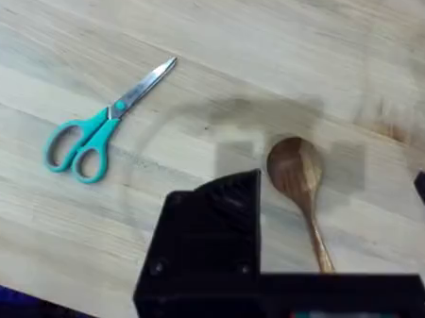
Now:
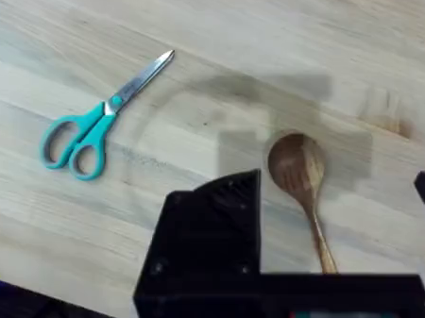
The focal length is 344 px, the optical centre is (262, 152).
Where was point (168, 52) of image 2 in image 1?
[170, 60]
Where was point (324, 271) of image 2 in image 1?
[322, 272]
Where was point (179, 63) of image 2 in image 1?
[182, 70]
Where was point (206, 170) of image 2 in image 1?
[205, 173]
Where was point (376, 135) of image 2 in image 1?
[370, 139]
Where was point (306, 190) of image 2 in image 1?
[304, 192]
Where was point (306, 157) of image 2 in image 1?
[304, 160]
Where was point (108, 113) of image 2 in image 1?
[111, 118]
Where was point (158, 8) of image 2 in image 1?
[161, 18]
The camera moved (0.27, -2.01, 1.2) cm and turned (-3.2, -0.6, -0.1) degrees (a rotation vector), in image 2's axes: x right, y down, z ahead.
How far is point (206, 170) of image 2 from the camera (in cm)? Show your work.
In image 1: (205, 173)
Lens distortion: small
With the camera's turn undone = (205, 173) rotated by (3.2, 0.6, 0.1) degrees = (209, 154)
Parallax in y = 154 − 170 = -16 px
Pixels from centre = 154 − 152 = 2 px
Depth = (focal length × move down − pixels from centre × move ahead) ÷ parallax = (344 × (-2.01) − 2 × 1.2) ÷ (-16) = (-691.44 − 2.4) ÷ (-16) = -693.84 ÷ (-16) = 43.4 cm
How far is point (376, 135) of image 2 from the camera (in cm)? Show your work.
In image 1: (370, 139)
Lens distortion: small
With the camera's turn undone = (370, 139) rotated by (3.2, 0.6, 0.1) degrees = (374, 120)
Parallax in y = 120 − 135 = -15 px
Pixels from centre = 120 − 152 = -32 px
Depth = (focal length × move down − pixels from centre × move ahead) ÷ parallax = (344 × (-2.01) − (-32) × 1.2) ÷ (-15) = (-691.44 − (-38.4)) ÷ (-15) = -653.04 ÷ (-15) = 43.5 cm
